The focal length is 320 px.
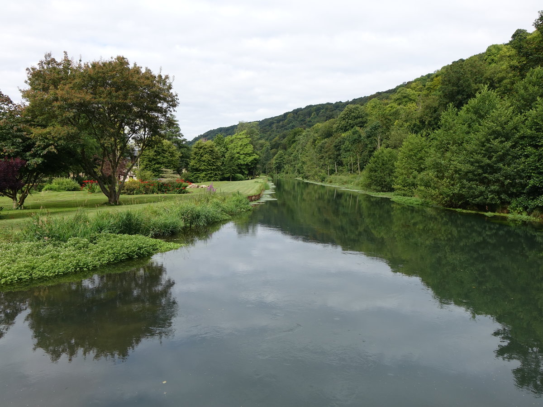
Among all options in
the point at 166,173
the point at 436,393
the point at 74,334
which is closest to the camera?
the point at 436,393

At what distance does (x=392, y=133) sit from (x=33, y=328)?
144 feet

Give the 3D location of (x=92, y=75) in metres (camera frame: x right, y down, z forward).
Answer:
(-8.70, -6.22, 15.60)

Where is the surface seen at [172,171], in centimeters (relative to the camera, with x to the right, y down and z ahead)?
(-1121, -365, 3634)

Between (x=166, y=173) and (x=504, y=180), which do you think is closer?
(x=504, y=180)

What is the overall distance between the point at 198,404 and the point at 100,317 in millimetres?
3236

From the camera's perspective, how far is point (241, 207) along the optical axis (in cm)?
2134

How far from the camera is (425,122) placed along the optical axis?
37219mm

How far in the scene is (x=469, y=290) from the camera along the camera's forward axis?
299 inches

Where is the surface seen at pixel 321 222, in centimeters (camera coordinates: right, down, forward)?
(272, 102, 1752)

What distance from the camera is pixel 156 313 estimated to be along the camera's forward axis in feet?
20.6

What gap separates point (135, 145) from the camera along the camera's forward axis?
20562 millimetres

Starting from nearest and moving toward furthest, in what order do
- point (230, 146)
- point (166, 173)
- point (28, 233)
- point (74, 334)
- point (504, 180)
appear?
point (74, 334) < point (28, 233) < point (504, 180) < point (166, 173) < point (230, 146)

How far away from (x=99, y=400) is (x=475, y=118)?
25.9 meters

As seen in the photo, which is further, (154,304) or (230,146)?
(230,146)

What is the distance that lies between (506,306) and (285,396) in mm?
5454

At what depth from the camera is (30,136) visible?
15.6 m

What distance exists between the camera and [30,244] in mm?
8508

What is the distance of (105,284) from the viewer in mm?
7762

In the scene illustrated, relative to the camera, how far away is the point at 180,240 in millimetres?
12766

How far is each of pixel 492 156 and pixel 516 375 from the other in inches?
716

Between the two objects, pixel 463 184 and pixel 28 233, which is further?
pixel 463 184

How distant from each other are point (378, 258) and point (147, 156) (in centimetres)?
3568
